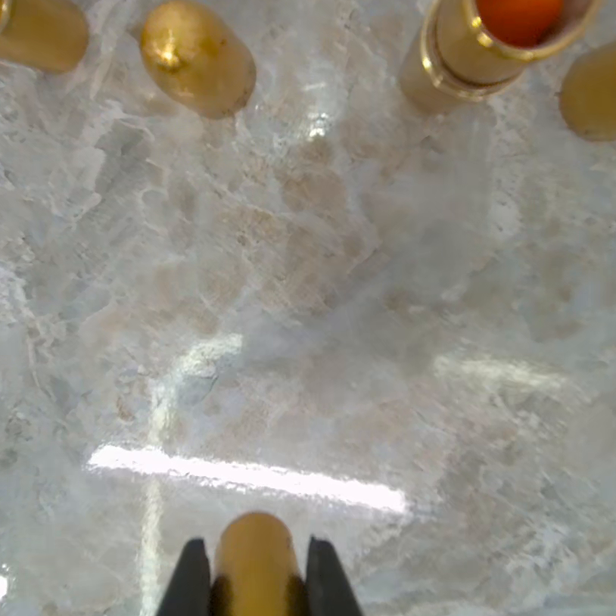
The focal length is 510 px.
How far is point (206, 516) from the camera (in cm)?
15.3
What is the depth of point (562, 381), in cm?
13.1
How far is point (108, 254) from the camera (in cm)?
14.3
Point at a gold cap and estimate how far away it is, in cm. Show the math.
Position in the image: (199, 63)
Edge pixels: (164, 91), (228, 27)
Apparent size = √((228 − 164)² + (91 − 27)²) = 91 px
True size ≈ 1.7 cm
Distance = focal length × true size ÷ apparent size = 510 × 1.7 ÷ 91 = 9.5 cm
